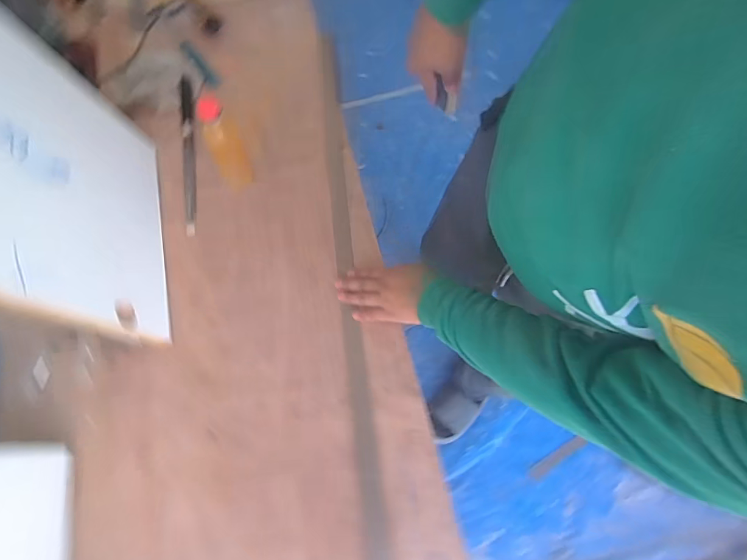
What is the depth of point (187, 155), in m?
0.757
